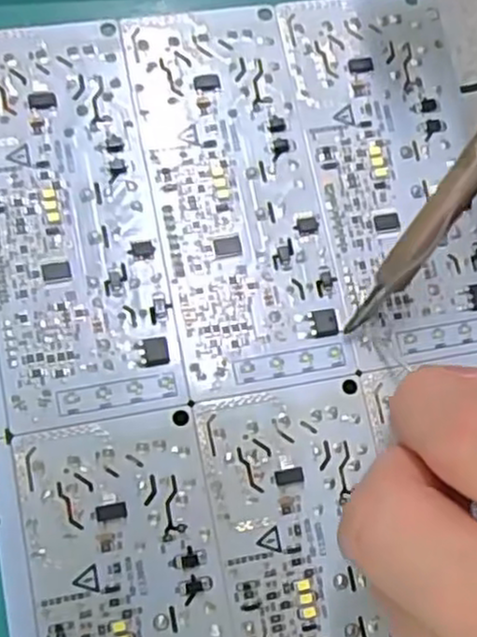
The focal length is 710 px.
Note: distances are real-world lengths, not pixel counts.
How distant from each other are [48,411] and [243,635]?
2.72 inches

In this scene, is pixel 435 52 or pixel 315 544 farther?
pixel 435 52

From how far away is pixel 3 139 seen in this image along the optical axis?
7.52 inches

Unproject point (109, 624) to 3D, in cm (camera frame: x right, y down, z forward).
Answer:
(-2.9, 6.9, 15.5)

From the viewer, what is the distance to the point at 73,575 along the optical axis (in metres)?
0.158

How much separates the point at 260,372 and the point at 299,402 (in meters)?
0.012

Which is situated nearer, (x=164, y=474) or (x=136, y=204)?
(x=164, y=474)

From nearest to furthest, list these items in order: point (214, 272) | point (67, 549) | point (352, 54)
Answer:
point (67, 549) → point (214, 272) → point (352, 54)

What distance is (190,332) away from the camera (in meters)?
0.178

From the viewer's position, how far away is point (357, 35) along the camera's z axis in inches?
8.12

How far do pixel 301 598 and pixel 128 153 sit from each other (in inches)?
4.67

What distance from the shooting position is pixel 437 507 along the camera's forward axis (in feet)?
0.403

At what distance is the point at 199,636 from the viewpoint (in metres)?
0.155

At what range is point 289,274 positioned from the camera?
184 millimetres

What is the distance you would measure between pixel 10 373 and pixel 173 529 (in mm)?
53

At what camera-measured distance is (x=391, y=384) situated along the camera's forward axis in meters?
0.175

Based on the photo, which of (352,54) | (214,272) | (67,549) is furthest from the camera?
(352,54)

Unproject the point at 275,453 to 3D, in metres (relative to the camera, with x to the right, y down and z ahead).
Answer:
(0.009, 0.033, 0.169)

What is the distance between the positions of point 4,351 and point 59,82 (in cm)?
7.2

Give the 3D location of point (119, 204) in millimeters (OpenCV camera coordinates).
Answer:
(-29, -28, 187)

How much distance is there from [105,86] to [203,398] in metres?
0.086

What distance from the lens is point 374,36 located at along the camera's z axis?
0.675ft
